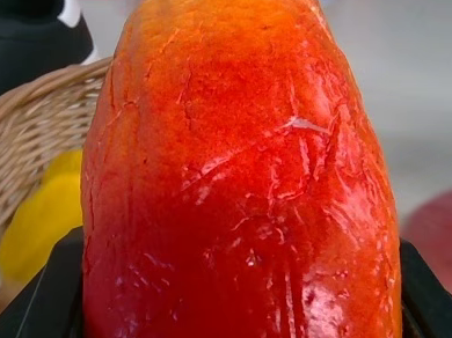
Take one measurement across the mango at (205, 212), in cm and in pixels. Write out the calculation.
Actual size: about 4.5 cm
Endpoints: (84, 212), (395, 212)
Size in the image = 395 - 84 = 311 px
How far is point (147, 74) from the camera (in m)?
0.07
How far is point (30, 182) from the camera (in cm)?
28.1
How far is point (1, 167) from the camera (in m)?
0.26
